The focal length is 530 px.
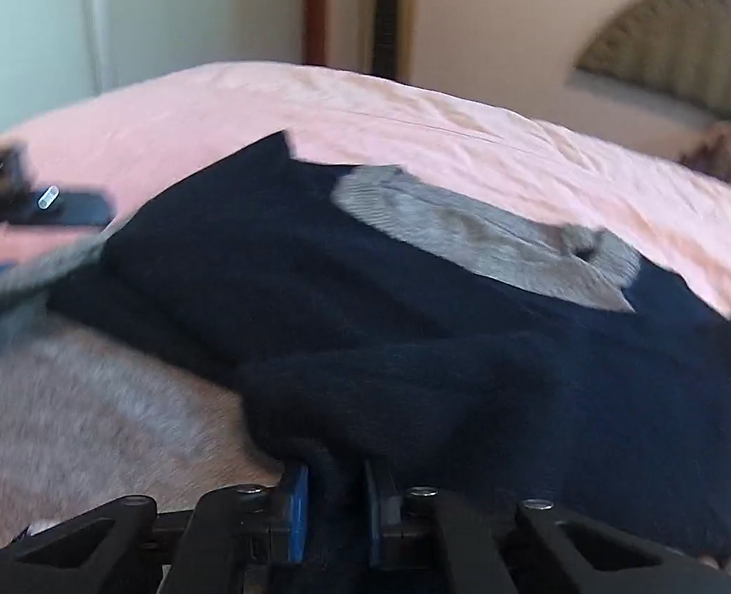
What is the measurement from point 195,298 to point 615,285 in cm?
21.7

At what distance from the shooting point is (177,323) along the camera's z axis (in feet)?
0.706

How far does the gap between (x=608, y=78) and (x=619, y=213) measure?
3.154ft

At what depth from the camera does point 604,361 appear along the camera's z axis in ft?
0.705

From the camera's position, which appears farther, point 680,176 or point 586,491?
point 680,176

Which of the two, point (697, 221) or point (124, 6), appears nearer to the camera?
point (697, 221)

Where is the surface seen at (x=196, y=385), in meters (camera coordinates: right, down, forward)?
(-0.066, 0.034, 0.196)

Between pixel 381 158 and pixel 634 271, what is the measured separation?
0.209 metres

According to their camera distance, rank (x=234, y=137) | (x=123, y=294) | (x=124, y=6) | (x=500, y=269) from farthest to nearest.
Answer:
(x=124, y=6), (x=234, y=137), (x=500, y=269), (x=123, y=294)

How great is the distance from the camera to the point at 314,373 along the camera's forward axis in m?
0.175

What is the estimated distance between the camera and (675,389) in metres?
0.199

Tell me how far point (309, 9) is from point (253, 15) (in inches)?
9.02

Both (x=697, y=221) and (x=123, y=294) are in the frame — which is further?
(x=697, y=221)

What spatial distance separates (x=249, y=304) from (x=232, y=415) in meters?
0.052

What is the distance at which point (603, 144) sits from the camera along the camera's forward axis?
1.657ft

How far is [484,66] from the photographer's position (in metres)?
1.233

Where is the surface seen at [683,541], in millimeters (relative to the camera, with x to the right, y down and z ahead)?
(109, 79, 140)

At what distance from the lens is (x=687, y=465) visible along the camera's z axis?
0.542 ft

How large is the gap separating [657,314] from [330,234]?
0.178m

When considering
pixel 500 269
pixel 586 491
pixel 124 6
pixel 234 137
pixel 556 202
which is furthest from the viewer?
pixel 124 6

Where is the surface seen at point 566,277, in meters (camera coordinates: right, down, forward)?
(0.110, -0.012, 0.274)

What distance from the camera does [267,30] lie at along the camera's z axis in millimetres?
1251

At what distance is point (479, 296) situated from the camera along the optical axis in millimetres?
239
